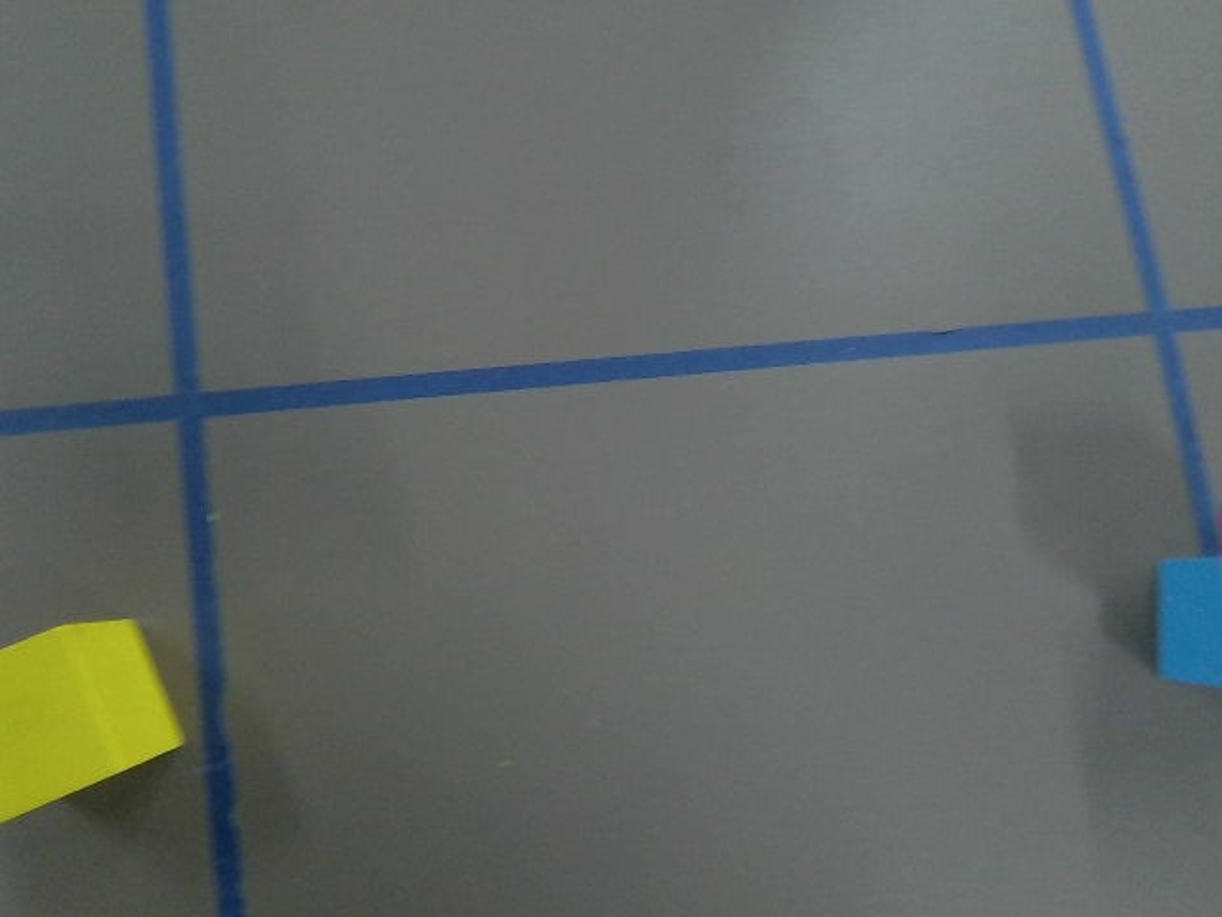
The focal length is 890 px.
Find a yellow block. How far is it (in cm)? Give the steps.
Location: (86, 715)
Edge pixels: (34, 637), (93, 782)
Apparent size = sqrt((93 - 34)^2 + (782 - 637)^2) = 157 px
Actual size: about 4.9 cm
Distance = focal length * actual size / apparent size = 890 * 4.9 / 157 = 27.8 cm
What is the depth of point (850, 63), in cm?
36.7
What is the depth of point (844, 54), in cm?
36.7
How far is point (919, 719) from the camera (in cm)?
33.8
